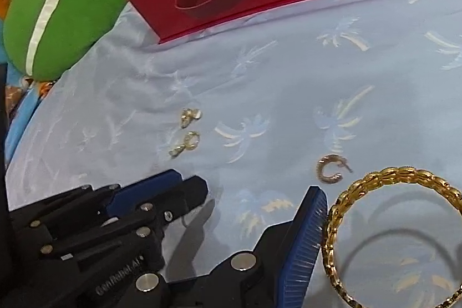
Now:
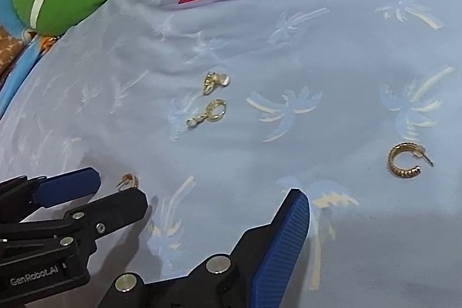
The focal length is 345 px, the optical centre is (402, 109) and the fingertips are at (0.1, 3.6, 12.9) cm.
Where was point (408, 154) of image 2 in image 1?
[333, 164]
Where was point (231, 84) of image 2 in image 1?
[202, 117]
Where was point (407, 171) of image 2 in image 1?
[331, 178]
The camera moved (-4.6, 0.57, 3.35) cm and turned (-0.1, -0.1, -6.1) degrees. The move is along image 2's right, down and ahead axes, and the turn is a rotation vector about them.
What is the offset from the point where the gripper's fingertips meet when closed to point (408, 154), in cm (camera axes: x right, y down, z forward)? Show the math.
In image 1: (333, 164)
Lens distortion: small
Corrected for the turn = (333, 164) rotated by (0.1, 0.1, 6.1) degrees = (328, 156)
Disparity in x = 328 - 408 = -80 px
Pixels from centre = 328 - 402 = -74 px
Depth = (focal length * move right - pixels from centre * move ahead) / disparity = (345 * (-4.6) - (-74) * 3.35) / (-80) = (-1587 - (-247.9)) / (-80) = -1339.1 / (-80) = 16.7 cm
Right of the camera = (x - centre x) * depth / focal length = (408 - 402) * 16.7 / 345 = 0.3 cm
Down from the camera = (y - centre y) * depth / focal length = (154 - 109) * 16.7 / 345 = 2.2 cm
Offset = (right, down, depth) - fingertips = (0.3, 2.2, 16.7) - (0.1, 3.6, 12.9) = (0.2, -1.4, 3.8) cm
Between the fingers? no
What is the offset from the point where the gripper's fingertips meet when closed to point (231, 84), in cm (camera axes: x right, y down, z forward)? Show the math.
In image 1: (202, 117)
Lens distortion: too large to triangulate
Estimated depth ~ 21.6 cm
Right of the camera ~ -11.7 cm
Down from the camera ~ -1.7 cm
Offset = (right, down, depth) - fingertips = (-11.7, -1.7, 21.6) - (0.1, 3.6, 12.9) = (-11.8, -5.3, 8.7) cm
Between the fingers? no
